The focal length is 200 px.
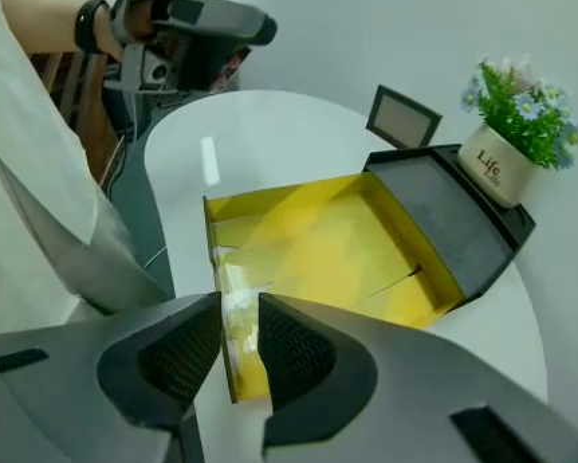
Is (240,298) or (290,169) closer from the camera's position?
(240,298)

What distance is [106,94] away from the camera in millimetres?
920

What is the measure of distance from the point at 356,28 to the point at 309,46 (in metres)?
0.326

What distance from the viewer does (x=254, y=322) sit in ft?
0.632

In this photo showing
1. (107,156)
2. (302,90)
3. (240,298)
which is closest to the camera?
(240,298)

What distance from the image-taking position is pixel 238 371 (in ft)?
0.552

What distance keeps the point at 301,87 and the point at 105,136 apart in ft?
4.736

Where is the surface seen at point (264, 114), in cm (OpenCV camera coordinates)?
(-4.9, -27.9, 43.5)

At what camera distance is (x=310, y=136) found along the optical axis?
401mm

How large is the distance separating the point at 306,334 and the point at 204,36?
23.5cm

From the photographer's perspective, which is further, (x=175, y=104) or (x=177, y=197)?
(x=175, y=104)

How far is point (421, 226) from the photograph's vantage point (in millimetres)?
216

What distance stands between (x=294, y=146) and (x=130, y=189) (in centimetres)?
136.6

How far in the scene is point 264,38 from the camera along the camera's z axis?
108mm

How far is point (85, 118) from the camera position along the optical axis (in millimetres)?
736

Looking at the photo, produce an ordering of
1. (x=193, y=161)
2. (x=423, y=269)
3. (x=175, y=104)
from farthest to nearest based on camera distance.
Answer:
(x=175, y=104), (x=193, y=161), (x=423, y=269)

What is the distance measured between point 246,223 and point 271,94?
47.7cm

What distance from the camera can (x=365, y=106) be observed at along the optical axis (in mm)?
578

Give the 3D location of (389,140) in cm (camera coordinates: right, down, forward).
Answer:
(23.9, -19.9, 43.1)

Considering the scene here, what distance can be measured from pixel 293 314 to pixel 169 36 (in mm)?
245

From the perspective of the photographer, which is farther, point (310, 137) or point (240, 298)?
point (310, 137)

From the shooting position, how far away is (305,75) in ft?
2.669

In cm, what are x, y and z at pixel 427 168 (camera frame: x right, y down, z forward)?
(21.4, -8.7, 28.3)
